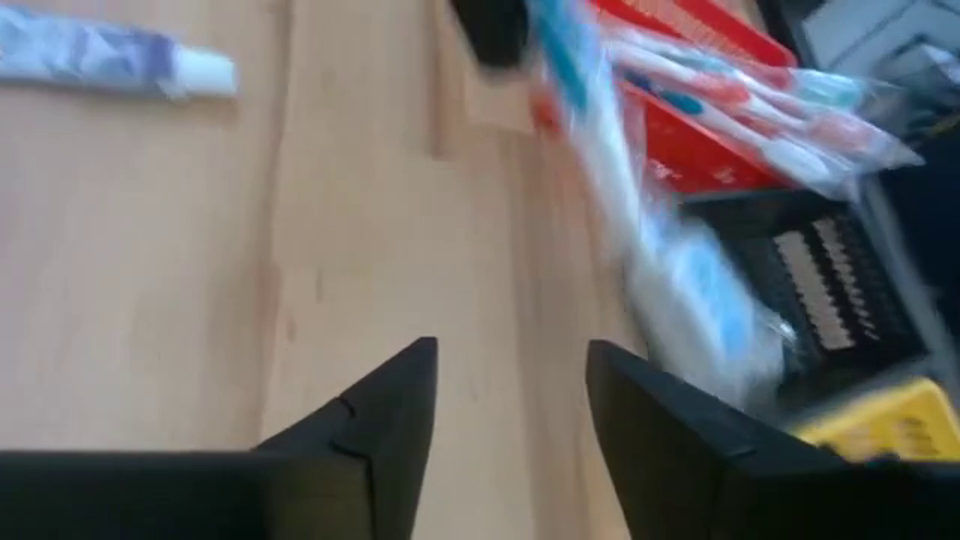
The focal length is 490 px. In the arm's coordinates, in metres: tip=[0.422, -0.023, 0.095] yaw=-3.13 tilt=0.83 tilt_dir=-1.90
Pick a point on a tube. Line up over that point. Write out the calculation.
Tube: pixel (62, 51)
Going straight down, the gripper lands at: (413, 414)
Gap right in the picture ~ -0.151 m
Gap up in the picture ~ 0.126 m
Picture right, in the arm's axes = (cos(yaw), sin(yaw)) = (cos(-3.13), sin(-3.13)) = (-1.000, -0.012)
Picture up, in the arm's axes = (-sin(yaw), cos(yaw)) = (0.012, -1.000)
Move = gap right * picture right + gap up * picture up = -0.151 * (-1.000, -0.012) + 0.126 * (0.012, -1.000) = (0.153, -0.124) m
Target = tip + move = (0.422, -0.023) + (0.153, -0.124) = (0.575, -0.147) m
Distance to move = sqrt(0.153**2 + (-0.124)**2) = 0.197 m
Lined up before the move (within 0.02 m)? 0.197 >= 0.02, so no
